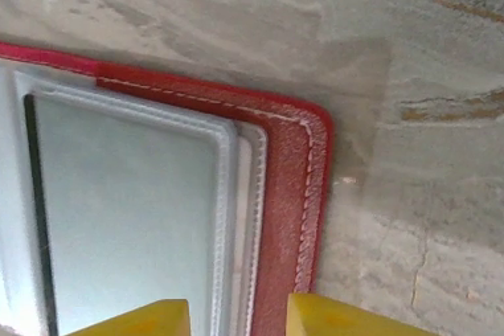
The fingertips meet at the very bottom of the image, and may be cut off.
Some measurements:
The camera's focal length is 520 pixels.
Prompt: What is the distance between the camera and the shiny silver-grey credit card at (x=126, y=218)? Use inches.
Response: Depth: 5.0in.

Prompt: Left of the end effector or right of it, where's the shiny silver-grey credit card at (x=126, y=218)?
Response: The answer is left.

